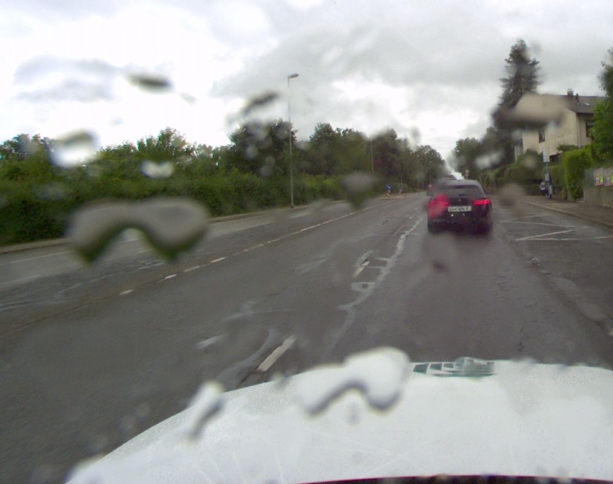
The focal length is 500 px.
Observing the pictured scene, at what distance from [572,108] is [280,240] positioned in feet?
119

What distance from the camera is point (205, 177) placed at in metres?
38.8

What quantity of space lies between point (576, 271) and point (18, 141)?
288 ft

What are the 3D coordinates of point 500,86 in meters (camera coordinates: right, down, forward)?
(24.66, -19.53, 58.24)

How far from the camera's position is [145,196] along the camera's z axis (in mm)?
28310

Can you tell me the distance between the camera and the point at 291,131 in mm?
41174

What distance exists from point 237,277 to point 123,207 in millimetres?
19720

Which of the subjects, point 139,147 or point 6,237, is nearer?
point 6,237

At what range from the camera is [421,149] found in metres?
12.7

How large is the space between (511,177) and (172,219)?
2645cm

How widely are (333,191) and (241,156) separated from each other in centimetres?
2018

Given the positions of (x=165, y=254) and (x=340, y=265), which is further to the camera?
(x=165, y=254)

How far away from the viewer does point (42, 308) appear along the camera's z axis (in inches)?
299

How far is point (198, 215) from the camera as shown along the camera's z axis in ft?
104

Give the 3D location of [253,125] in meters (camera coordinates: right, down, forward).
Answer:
(-3.56, -8.61, 38.91)

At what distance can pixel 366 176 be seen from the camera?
7338 cm

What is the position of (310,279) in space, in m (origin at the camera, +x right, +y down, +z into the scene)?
(0.14, 0.55, 7.87)

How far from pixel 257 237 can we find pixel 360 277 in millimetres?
7869

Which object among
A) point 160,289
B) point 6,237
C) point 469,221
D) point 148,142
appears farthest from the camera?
point 148,142

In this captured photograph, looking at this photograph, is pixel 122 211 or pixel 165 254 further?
pixel 122 211

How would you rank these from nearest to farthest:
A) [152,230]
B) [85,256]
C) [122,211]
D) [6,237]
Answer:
[85,256]
[6,237]
[152,230]
[122,211]

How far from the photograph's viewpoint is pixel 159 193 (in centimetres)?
2903

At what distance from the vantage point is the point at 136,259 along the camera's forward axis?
41.3 ft
